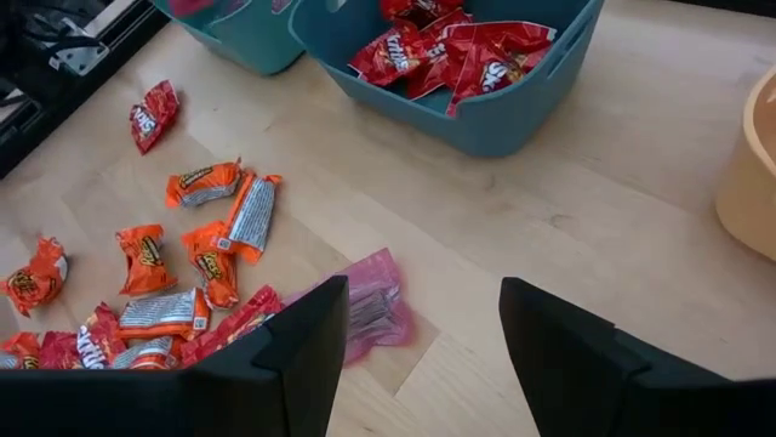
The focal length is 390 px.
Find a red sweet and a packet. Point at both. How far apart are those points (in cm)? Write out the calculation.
Red sweet: at (152, 114), depth ≈ 41.8 cm
Packet: at (30, 285), depth ≈ 35.1 cm
Difference in the image plane ≈ 18.6 cm
Depth difference = 41.8 - 35.1 = 6.7 cm
Total distance = sqrt(difference in the image plane^2 + depth difference^2) = sqrt(18.6^2 + 6.7^2) = 19.8 cm
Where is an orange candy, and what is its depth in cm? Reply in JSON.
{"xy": [211, 261], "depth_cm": 29.7}
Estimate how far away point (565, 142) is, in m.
0.269
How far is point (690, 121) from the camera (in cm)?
24.8
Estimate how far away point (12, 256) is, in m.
0.410
